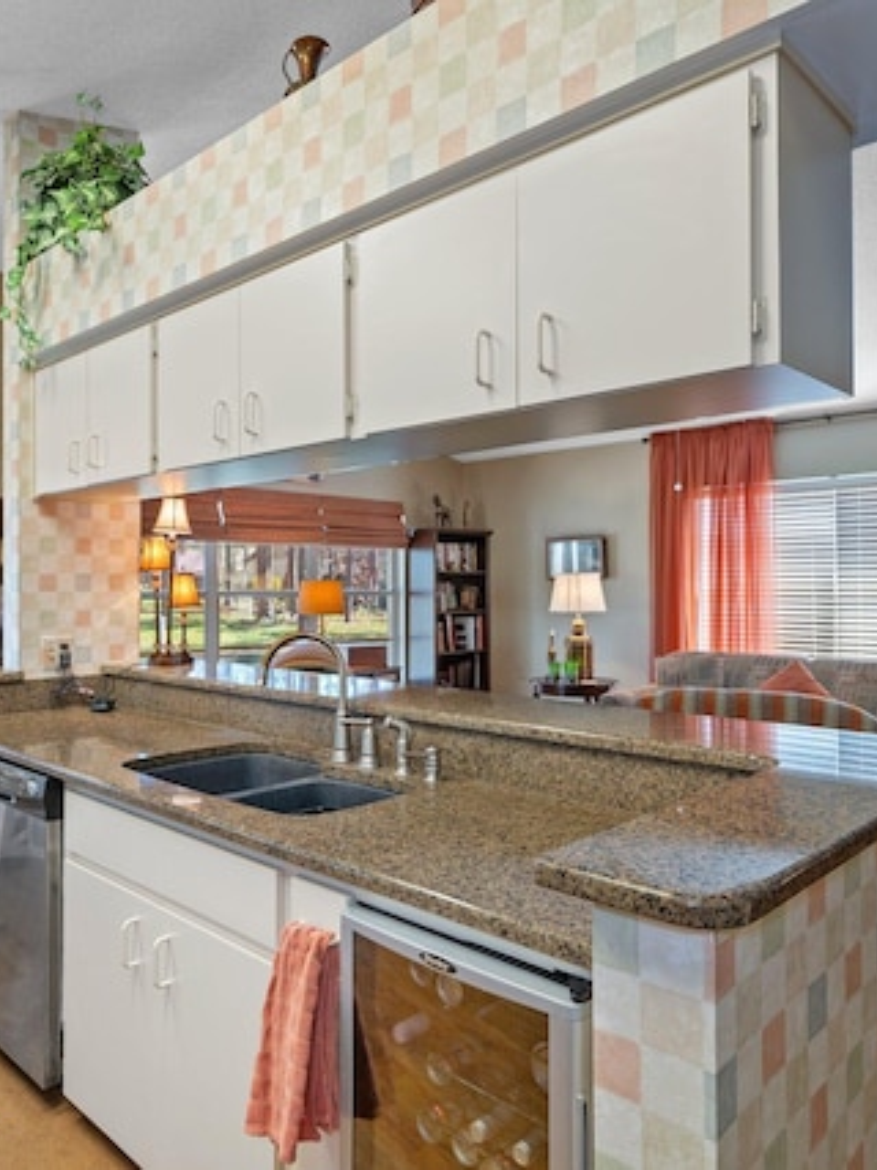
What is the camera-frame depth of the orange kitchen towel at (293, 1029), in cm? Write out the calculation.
Edge pixels: (322, 927), (284, 1167)
True span parallel to the image plane ≈ 40.5 cm
Span in pixels = sqrt((322 - 284)^2 + (1167 - 927)^2) = 243 px
Focal length ≈ 910 px
Distance from the camera = focal length * true span / span in pixels = 910 * 40.5 / 243 = 151.7 cm
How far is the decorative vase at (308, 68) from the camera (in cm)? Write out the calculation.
Edge pixels: (314, 34), (286, 96)
True span parallel to the image plane ≈ 16.9 cm
Span in pixels = sqrt((314 - 286)^2 + (96 - 34)^2) = 68 px
Distance from the camera = focal length * true span / span in pixels = 910 * 16.9 / 68 = 226.2 cm
